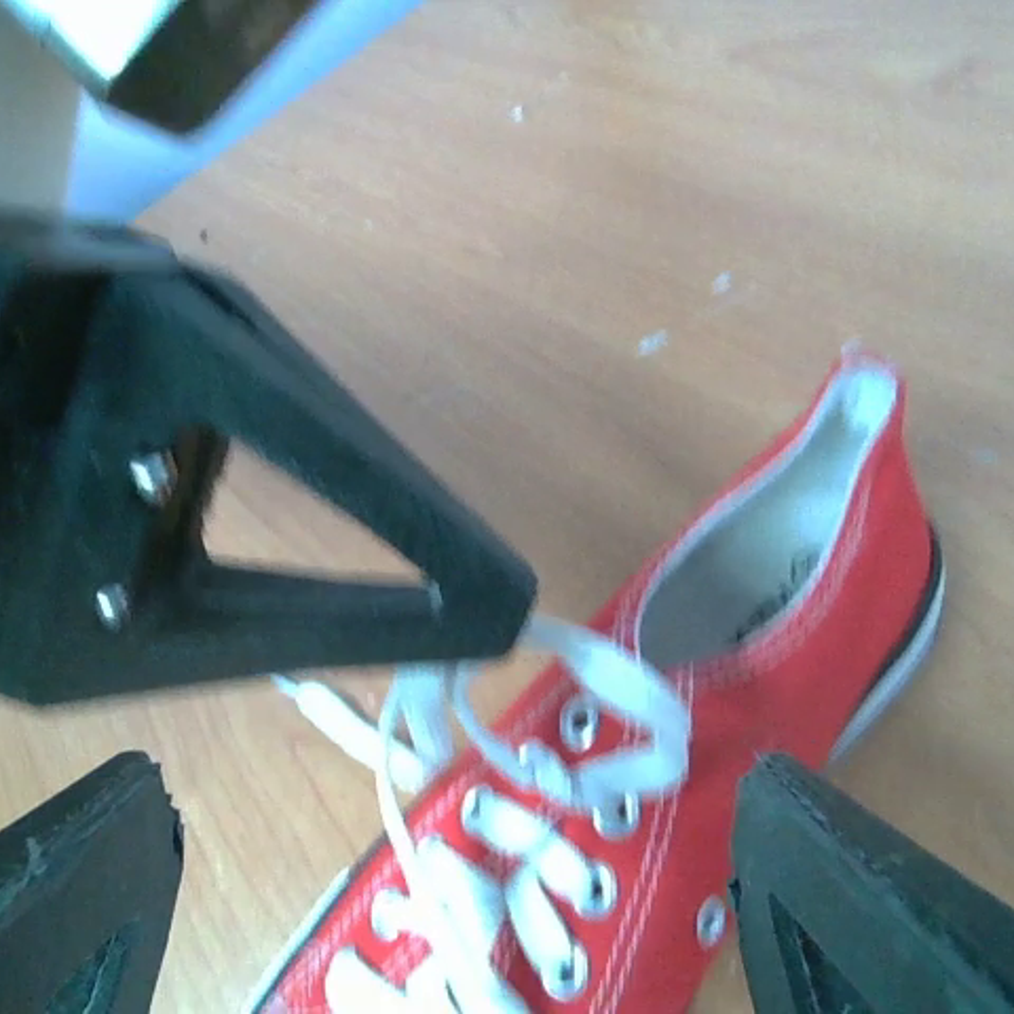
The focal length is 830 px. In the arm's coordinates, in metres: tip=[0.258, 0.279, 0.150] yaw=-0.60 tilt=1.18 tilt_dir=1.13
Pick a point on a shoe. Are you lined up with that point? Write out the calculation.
Shoe: pixel (550, 877)
Going straight down, the gripper lands at: (618, 963)
Gap right in the picture ≈ -0.011 m
Gap up in the picture ≈ 0.016 m
Picture right, in the arm's axes = (cos(yaw), sin(yaw)) = (cos(-0.60), sin(-0.60)) = (0.825, -0.565)
Picture up, in the arm's axes = (-sin(yaw), cos(yaw)) = (0.565, 0.825)
Move = gap right × picture right + gap up × picture up = -0.011 × (0.825, -0.565) + 0.016 × (0.565, 0.825) = (0.000, 0.019) m
New position = tip + move = (0.258, 0.279) + (0.000, 0.019) = (0.258, 0.298) m
Length of the move = √(0.000² + 0.019²) = 0.019 m
Lined up (within 0.02 m)? 0.019 < 0.02, so yes
